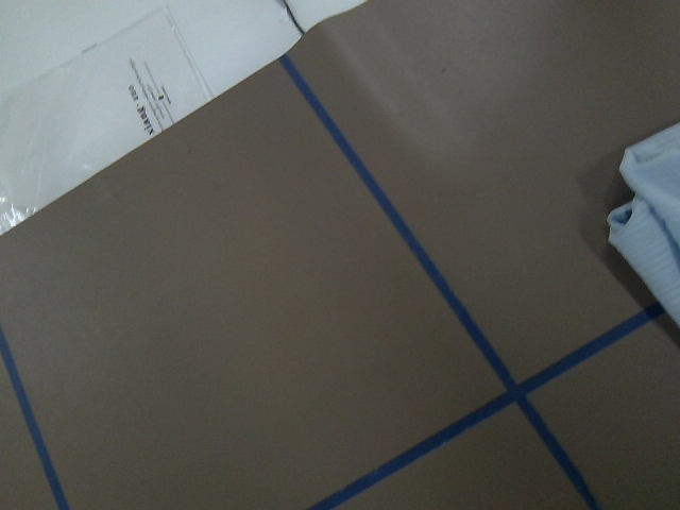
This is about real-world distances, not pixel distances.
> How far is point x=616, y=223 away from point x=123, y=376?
457 mm.
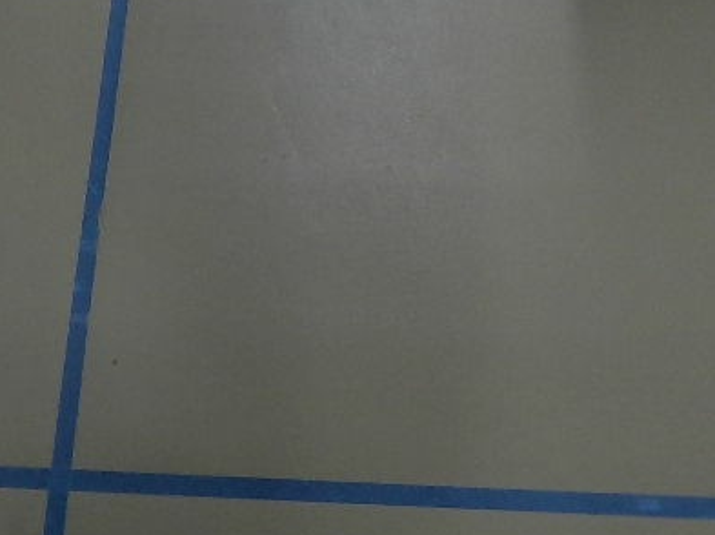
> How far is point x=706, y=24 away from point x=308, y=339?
282 mm.
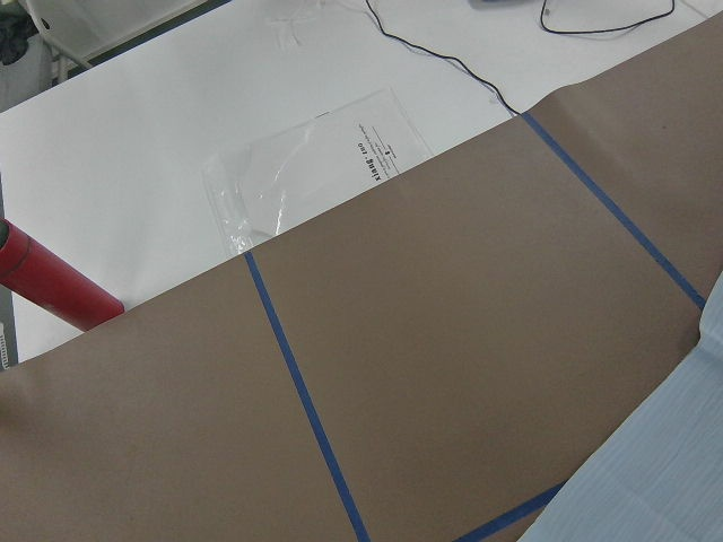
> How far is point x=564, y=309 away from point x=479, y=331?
90 mm.
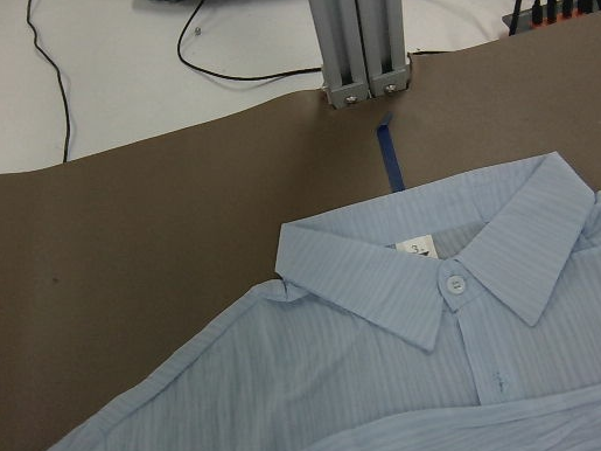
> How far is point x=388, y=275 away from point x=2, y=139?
546 mm.
